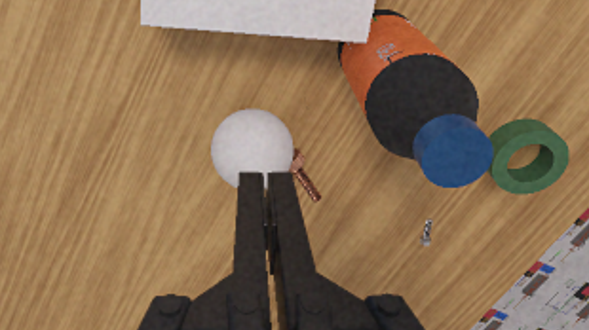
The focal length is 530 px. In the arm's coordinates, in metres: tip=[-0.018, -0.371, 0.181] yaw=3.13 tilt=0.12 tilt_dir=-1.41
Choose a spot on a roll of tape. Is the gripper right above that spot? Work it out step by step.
Roll of tape: at (538, 167)
Going straight down, the gripper lands at: (251, 25)
Error right in the picture ≈ 0.213 m
Error up in the picture ≈ -0.118 m
Picture right, in the arm's axes = (cos(yaw), sin(yaw)) = (cos(3.13), sin(3.13)) = (-1.000, 0.012)
Picture up, in the arm's axes = (-sin(yaw), cos(yaw)) = (-0.012, -1.000)
Move = error right * picture right + error up * picture up = 0.213 * (-1.000, 0.012) + (-0.118) * (-0.012, -1.000) = (-0.212, 0.121) m
Target = tip + move = (-0.018, -0.371) + (-0.212, 0.121) = (-0.230, -0.250) m
Length of the move = sqrt((-0.212)^2 + 0.121^2) = 0.244 m
Lined up (within 0.02 m)? 0.244 >= 0.02, so no
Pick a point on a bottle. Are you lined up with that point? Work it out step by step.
Bottle: at (417, 101)
Going straight down, the gripper lands at: (251, 25)
Error right in the picture ≈ 0.075 m
Error up in the picture ≈ -0.015 m
Picture right, in the arm's axes = (cos(yaw), sin(yaw)) = (cos(3.13), sin(3.13)) = (-1.000, 0.012)
Picture up, in the arm's axes = (-sin(yaw), cos(yaw)) = (-0.012, -1.000)
Move = error right * picture right + error up * picture up = 0.075 * (-1.000, 0.012) + (-0.015) * (-0.012, -1.000) = (-0.075, 0.016) m
Target = tip + move = (-0.018, -0.371) + (-0.075, 0.016) = (-0.093, -0.355) m
Length of the move = sqrt((-0.075)^2 + 0.016^2) = 0.077 m
Lined up (within 0.02 m)? 0.077 >= 0.02, so no
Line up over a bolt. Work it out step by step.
Bolt: at (303, 175)
Going straight down, the gripper lands at: (251, 25)
Error right in the picture ≈ 0.041 m
Error up in the picture ≈ -0.125 m
Picture right, in the arm's axes = (cos(yaw), sin(yaw)) = (cos(3.13), sin(3.13)) = (-1.000, 0.012)
Picture up, in the arm's axes = (-sin(yaw), cos(yaw)) = (-0.012, -1.000)
Move = error right * picture right + error up * picture up = 0.041 * (-1.000, 0.012) + (-0.125) * (-0.012, -1.000) = (-0.040, 0.125) m
Target = tip + move = (-0.018, -0.371) + (-0.040, 0.125) = (-0.058, -0.246) m
Length of the move = sqrt((-0.040)^2 + 0.125^2) = 0.131 m
Lined up to begin with (within 0.02 m)? 0.131 >= 0.02, so no
